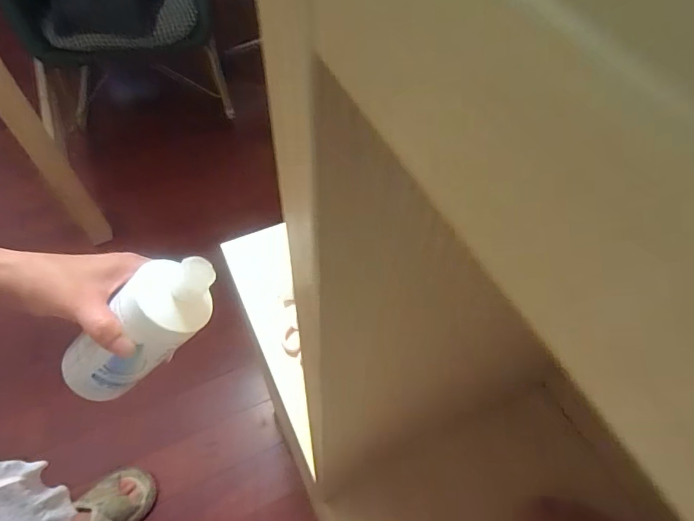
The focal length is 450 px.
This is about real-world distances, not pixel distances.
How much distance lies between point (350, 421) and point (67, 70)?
1749 millimetres

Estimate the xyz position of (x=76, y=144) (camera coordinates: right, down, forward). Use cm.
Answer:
(-103.3, -44.2, 170.0)

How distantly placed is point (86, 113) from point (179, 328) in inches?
68.29

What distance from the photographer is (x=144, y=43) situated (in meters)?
1.44

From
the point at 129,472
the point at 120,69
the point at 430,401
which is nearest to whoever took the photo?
the point at 430,401

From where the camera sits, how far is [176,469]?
1123 mm

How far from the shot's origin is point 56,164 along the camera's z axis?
1.21 meters

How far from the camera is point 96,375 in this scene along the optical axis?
1.177 feet

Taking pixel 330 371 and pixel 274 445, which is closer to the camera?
pixel 330 371

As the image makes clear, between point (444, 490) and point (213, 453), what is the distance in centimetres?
87.9

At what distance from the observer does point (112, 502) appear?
1.01 metres

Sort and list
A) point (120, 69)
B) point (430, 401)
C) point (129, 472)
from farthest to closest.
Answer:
1. point (120, 69)
2. point (129, 472)
3. point (430, 401)

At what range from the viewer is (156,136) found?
178.7 centimetres

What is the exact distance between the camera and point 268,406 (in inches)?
47.58

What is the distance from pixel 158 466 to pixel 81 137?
1.26m

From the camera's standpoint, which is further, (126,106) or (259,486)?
(126,106)

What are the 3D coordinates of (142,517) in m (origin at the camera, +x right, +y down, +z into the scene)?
(-0.483, 0.606, 1.052)

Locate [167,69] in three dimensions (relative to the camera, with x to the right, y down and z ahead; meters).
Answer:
(-0.669, -0.710, 1.658)

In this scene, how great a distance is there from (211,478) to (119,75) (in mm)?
1436

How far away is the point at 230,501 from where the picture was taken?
1.10 metres

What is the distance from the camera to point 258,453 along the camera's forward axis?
45.50 inches

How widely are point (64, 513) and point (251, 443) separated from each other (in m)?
0.47

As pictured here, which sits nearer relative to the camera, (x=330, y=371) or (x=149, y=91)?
(x=330, y=371)
